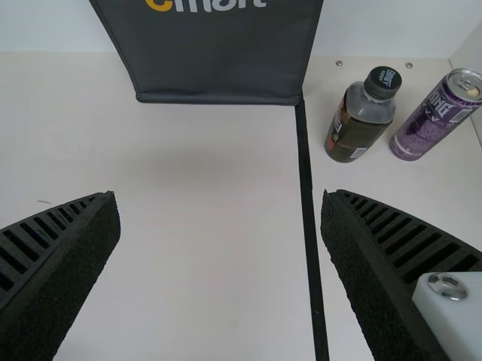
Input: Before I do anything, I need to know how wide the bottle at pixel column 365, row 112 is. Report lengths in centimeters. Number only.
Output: 6.8
